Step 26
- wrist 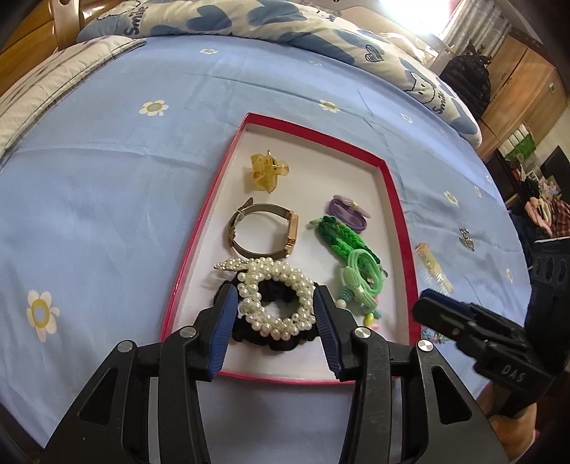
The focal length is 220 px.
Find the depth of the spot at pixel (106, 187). Approximately 17.7 cm
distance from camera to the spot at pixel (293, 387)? Approximately 13.6 cm
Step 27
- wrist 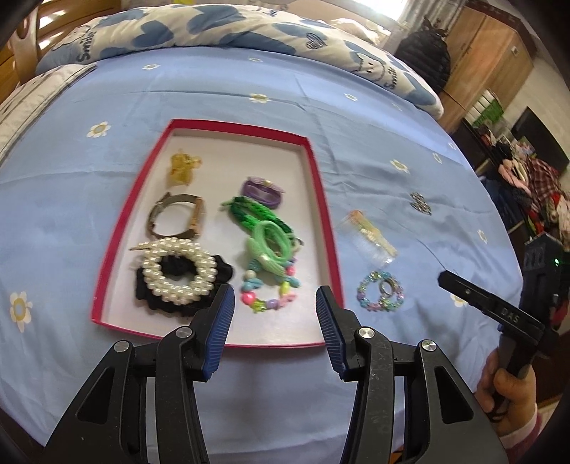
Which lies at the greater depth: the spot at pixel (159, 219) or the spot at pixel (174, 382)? The spot at pixel (159, 219)
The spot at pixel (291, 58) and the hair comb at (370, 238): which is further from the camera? The spot at pixel (291, 58)
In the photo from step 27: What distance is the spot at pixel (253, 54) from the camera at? Approximately 56.5 cm
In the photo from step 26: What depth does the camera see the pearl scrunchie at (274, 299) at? Approximately 15.2 cm
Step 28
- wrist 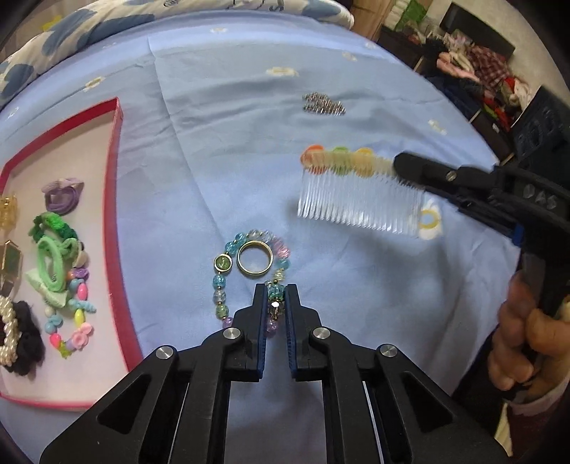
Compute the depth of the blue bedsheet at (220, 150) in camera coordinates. Approximately 18.4 cm
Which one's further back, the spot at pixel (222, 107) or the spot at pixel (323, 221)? The spot at pixel (222, 107)
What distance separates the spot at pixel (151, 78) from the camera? Approximately 22.5 cm
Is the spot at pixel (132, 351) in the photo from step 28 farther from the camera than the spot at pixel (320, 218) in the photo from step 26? No
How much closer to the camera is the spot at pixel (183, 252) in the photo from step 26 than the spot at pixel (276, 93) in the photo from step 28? 7.4 cm
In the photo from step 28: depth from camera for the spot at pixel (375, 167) Approximately 13.0 cm
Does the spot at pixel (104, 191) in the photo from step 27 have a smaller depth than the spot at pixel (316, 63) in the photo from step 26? Yes
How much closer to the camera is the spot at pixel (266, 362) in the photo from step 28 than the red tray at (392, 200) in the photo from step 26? 14.7 cm
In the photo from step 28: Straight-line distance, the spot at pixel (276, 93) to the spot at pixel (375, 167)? Approximately 19.3 cm
